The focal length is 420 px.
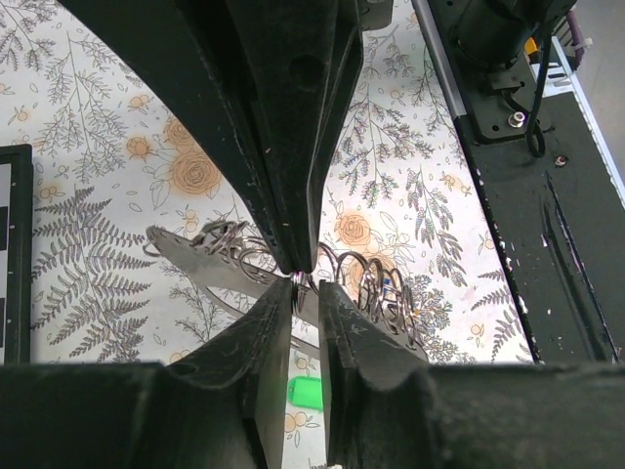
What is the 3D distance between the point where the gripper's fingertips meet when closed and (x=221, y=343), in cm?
6.4

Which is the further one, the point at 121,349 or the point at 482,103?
the point at 482,103

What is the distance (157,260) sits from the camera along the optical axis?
334 millimetres

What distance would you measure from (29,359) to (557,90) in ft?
1.641

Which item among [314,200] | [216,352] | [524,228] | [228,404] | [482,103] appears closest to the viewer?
[228,404]

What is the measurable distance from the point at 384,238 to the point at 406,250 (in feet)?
0.068

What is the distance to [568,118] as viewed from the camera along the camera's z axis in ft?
1.269

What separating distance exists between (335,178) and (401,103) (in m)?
0.099

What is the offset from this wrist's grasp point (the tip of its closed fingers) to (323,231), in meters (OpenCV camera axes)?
(0.011, -0.023, 0.199)

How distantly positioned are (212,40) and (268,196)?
4.4cm

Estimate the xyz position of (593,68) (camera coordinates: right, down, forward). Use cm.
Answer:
(27.5, -16.2, 40.8)

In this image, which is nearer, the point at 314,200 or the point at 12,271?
the point at 314,200

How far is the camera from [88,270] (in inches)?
12.94

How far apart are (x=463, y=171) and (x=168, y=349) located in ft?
0.939

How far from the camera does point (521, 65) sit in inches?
15.47

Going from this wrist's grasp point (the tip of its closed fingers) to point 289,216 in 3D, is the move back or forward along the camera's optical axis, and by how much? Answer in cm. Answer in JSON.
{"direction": "back", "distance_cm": 2.8}

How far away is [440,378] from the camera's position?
0.032m

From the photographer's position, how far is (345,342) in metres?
0.089

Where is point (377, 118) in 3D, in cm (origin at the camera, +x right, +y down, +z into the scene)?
(5.9, -10.5, 38.2)

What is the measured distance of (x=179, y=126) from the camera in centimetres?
36.9

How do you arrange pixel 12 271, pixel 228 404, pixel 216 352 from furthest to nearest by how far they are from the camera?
pixel 12 271 → pixel 216 352 → pixel 228 404

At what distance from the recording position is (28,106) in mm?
367

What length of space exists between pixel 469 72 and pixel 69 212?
37.1 centimetres

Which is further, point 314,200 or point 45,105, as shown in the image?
point 45,105

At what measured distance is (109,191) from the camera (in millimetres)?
349

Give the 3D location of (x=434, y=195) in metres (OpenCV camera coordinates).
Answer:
(0.105, -0.033, 0.362)

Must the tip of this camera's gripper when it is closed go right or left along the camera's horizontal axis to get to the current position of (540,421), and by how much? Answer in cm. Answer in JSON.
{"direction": "right", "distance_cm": 1.9}
